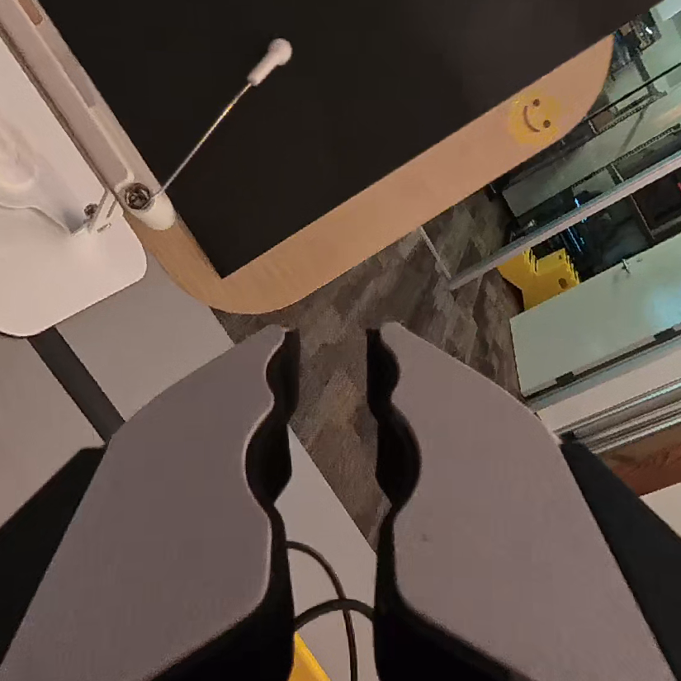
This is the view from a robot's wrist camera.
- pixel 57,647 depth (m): 0.067
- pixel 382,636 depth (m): 0.072
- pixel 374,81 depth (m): 0.306
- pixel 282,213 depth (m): 0.315
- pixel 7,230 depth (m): 0.406
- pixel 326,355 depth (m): 2.299
